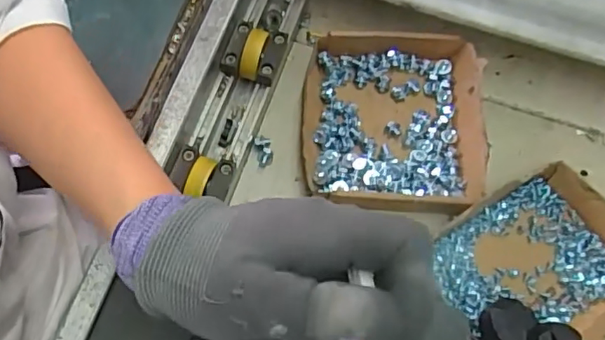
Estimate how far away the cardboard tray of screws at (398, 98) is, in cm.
52.4
